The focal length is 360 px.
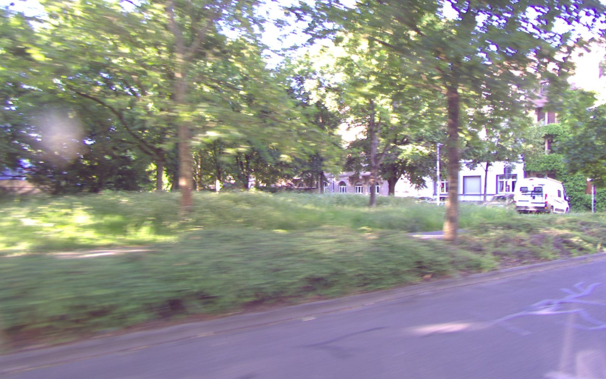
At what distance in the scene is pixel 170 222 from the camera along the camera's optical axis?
11079 millimetres

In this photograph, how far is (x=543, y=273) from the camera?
23.9ft

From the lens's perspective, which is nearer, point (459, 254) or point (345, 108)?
point (459, 254)

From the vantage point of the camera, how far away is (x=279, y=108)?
10.9m

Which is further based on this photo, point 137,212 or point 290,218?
point 290,218

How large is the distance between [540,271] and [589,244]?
4.12m

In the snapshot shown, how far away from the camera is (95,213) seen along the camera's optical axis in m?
11.4

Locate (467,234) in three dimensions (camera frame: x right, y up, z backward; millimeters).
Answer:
(4363, -1160, -9652)

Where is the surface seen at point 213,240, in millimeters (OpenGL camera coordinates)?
(-1367, -754, -5483)

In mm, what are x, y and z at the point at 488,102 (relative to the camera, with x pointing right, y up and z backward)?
(4552, 2045, -8946)

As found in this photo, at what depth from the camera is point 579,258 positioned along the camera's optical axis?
896 cm

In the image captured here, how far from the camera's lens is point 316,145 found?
11.4 metres

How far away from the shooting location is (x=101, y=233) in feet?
29.9

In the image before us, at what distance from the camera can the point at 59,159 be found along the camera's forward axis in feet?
70.7

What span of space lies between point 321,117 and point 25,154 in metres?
21.5

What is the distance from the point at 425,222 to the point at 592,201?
2952 centimetres

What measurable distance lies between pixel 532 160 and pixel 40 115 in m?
42.2

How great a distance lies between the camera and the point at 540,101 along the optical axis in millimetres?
9579

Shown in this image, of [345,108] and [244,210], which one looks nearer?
[345,108]

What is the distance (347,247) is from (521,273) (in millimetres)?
3993

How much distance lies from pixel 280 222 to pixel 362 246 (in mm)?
6192

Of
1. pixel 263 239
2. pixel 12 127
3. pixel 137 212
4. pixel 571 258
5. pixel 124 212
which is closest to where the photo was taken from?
pixel 263 239

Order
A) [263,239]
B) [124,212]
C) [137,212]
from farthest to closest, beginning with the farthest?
[124,212]
[137,212]
[263,239]
